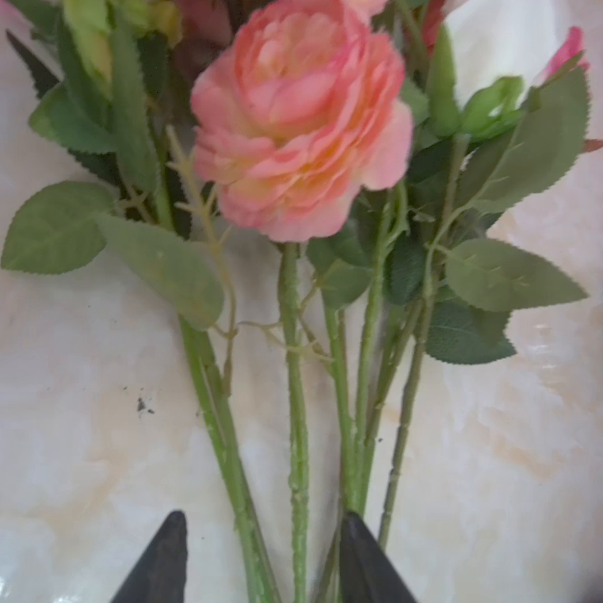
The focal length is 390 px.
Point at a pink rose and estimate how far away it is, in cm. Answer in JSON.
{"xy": [303, 115], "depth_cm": 11.4}
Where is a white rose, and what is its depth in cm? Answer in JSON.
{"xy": [507, 29], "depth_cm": 15.9}
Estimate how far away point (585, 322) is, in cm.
26.4
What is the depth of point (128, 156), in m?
0.133
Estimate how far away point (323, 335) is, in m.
0.202
